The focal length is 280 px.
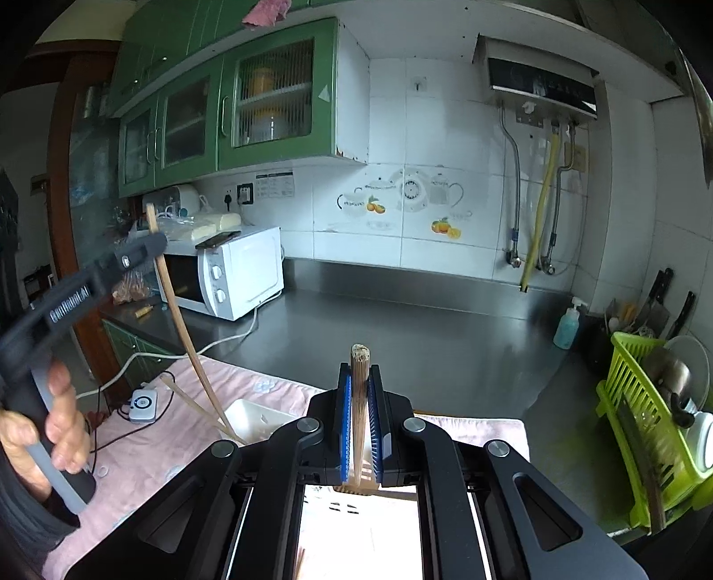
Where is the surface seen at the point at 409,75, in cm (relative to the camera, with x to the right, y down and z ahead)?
(18.0, -76.1, 67.0)

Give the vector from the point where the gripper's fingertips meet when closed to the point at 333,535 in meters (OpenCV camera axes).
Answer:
(-0.029, 0.264, 0.132)

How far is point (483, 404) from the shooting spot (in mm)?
503

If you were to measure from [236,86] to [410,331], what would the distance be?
895mm

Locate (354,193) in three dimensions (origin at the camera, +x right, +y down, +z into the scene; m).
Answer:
(-0.005, -0.381, 0.901)

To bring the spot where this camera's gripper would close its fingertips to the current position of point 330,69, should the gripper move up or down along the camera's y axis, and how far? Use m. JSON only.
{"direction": "up", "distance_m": 0.586}

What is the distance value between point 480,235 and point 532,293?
28.4 cm

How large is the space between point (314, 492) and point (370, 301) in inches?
30.44

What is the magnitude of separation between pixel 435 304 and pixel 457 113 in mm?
670

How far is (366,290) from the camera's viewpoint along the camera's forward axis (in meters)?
1.008

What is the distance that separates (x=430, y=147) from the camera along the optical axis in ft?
2.506

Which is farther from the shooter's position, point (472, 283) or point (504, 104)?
point (472, 283)

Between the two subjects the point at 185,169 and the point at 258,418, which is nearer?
the point at 258,418

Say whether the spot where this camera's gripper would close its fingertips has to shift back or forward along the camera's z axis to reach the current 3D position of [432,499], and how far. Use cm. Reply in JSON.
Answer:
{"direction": "back", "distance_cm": 8.2}

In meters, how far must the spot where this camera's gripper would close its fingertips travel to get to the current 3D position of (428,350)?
0.608

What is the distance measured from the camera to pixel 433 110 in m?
0.705

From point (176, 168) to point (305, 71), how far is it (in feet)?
1.733

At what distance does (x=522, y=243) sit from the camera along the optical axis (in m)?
0.783

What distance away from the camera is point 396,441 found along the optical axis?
0.073 meters

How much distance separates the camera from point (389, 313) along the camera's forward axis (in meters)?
0.899

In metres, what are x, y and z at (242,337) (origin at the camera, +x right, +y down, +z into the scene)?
(-0.321, 0.096, 0.728)

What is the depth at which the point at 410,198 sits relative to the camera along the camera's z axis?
85.3cm

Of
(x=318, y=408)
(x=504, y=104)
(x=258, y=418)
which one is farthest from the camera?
(x=504, y=104)

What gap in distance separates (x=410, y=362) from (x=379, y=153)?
2.196 ft

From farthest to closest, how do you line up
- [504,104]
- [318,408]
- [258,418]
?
1. [504,104]
2. [258,418]
3. [318,408]

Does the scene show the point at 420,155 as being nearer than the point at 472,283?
Yes

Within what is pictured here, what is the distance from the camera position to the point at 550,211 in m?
0.692
